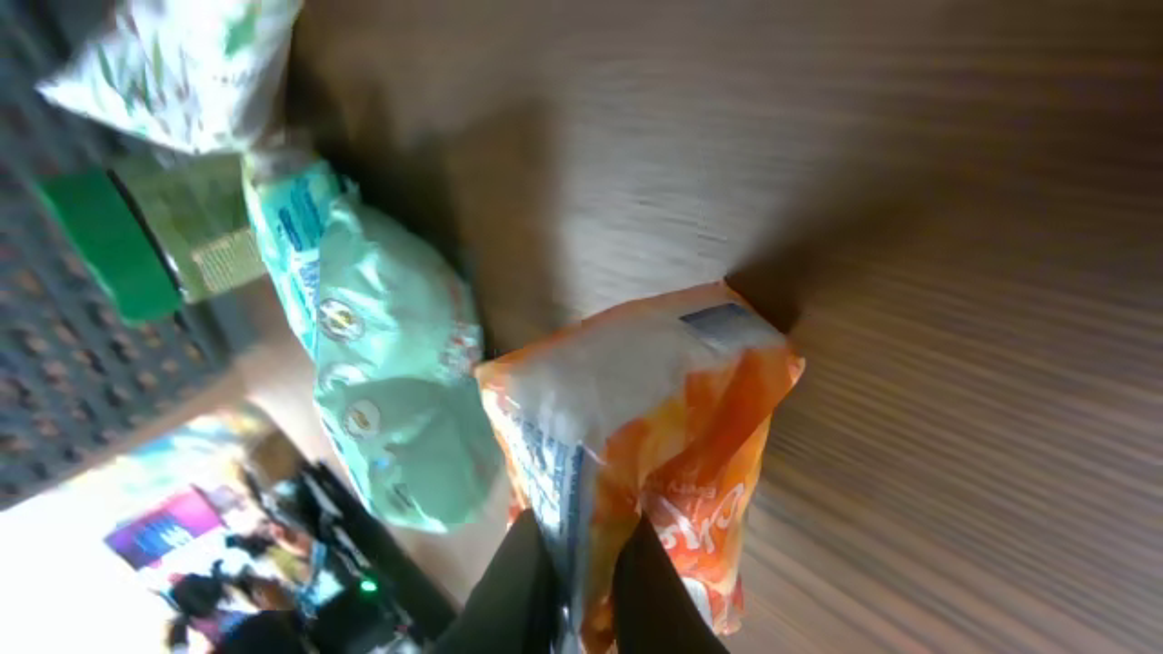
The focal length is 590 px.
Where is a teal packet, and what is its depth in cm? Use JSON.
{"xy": [373, 293], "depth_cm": 15.9}
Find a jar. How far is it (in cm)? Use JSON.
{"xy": [155, 224], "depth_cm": 23.3}
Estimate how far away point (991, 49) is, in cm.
6.5
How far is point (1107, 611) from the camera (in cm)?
8.3
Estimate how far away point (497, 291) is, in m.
0.174
